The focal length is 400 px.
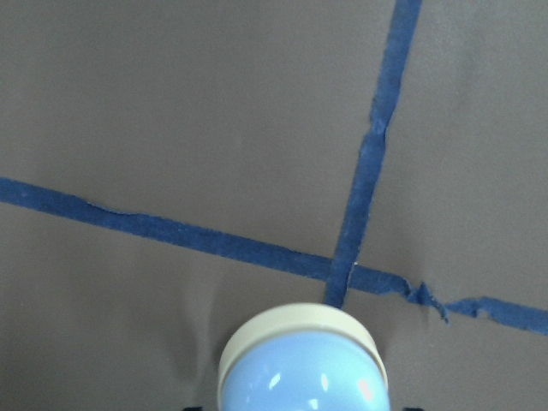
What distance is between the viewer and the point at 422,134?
16.3 centimetres

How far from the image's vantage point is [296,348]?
14.0 cm

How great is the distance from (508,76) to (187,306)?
0.535 feet

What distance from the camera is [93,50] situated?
163mm

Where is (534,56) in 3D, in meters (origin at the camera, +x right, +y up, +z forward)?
(0.106, 0.061, 0.161)

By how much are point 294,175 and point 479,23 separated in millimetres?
96

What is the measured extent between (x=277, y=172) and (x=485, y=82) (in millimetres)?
92

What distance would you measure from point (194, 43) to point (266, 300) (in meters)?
0.111

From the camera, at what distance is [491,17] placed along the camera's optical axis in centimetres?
16.0

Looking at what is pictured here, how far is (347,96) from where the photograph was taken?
0.534 feet

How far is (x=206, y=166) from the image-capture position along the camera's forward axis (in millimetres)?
165

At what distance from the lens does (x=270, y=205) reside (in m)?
0.166

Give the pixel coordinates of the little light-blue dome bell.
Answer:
(305, 368)

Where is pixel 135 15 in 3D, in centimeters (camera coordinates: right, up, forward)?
(-5.6, 7.8, 16.2)

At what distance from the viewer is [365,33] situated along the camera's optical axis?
0.528 ft
